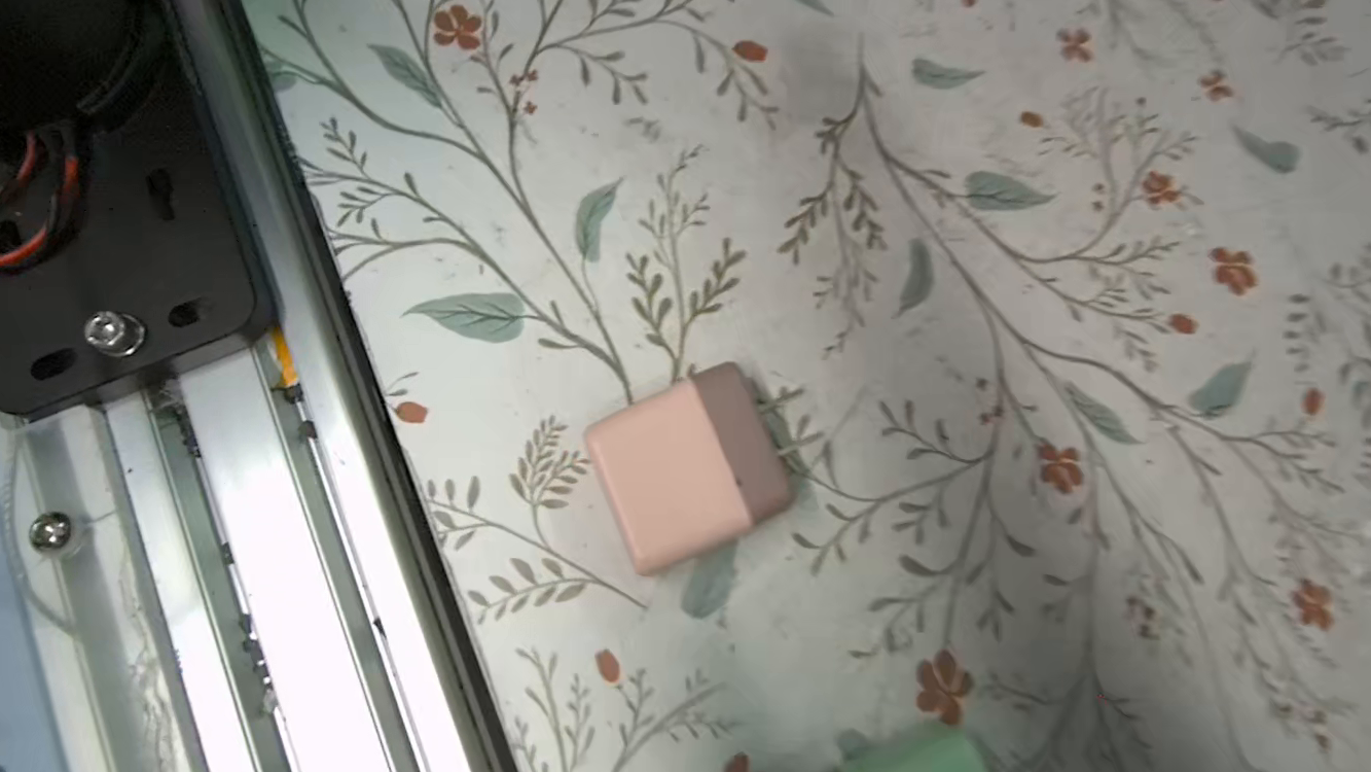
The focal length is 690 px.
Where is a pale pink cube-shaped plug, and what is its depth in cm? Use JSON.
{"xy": [688, 466], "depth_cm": 18.1}
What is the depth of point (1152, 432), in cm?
22.6
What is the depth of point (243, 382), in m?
0.199
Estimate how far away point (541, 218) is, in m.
0.219
